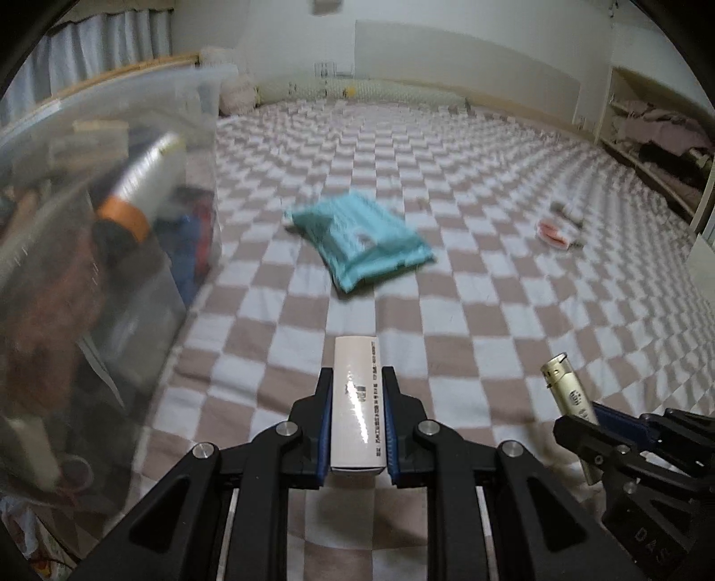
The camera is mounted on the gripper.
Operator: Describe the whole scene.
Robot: A black gripper holds a small pale box above a surface covered in checkered fabric, with a teal packet lying further back. A second gripper at the right holds a shiny gold-colored cylinder. A translucent bin full of items stands on the left, and a shelf with folded fabric is on the right.
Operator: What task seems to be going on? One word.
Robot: Grasping
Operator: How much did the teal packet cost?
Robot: I can't tell its price from the photo.
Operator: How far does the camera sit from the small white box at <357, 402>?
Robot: roughly 0.097 meters
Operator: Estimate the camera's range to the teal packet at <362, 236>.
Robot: roughly 0.238 meters
